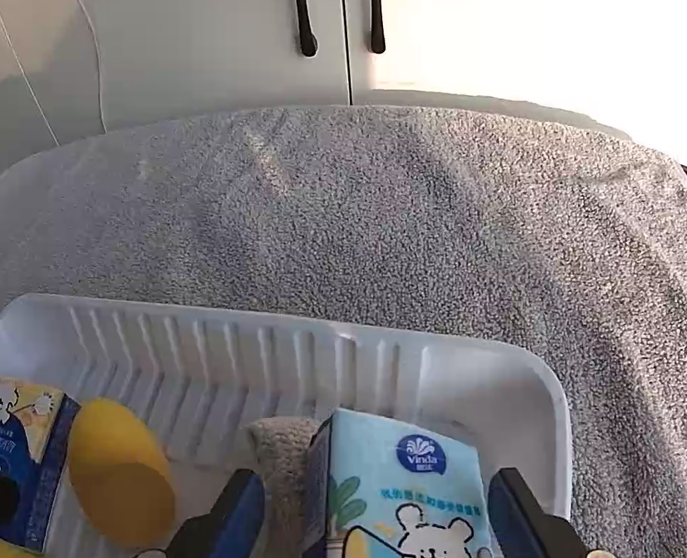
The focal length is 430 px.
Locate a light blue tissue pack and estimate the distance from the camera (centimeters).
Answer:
(414,545), 8.6 centimeters

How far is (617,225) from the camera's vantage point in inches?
8.54

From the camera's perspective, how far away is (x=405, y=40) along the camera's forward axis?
349 millimetres

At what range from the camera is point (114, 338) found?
180 mm

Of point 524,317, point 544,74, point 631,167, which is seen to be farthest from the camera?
point 544,74

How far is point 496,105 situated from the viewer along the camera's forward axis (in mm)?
382

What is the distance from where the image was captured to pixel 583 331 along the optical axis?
17.7cm

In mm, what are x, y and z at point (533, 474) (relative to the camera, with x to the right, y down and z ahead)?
(63, 62, 120)

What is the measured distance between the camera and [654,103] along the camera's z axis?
0.330m

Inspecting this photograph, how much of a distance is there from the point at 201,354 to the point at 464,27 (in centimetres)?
34.4

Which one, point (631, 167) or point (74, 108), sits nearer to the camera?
point (631, 167)

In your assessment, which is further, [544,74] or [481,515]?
[544,74]

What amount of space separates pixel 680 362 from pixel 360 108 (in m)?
0.275

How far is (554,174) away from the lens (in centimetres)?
25.5

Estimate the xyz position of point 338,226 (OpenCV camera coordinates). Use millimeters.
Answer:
(-3, -28, 232)

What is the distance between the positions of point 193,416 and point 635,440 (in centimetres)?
18.6

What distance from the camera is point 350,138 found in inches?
11.49
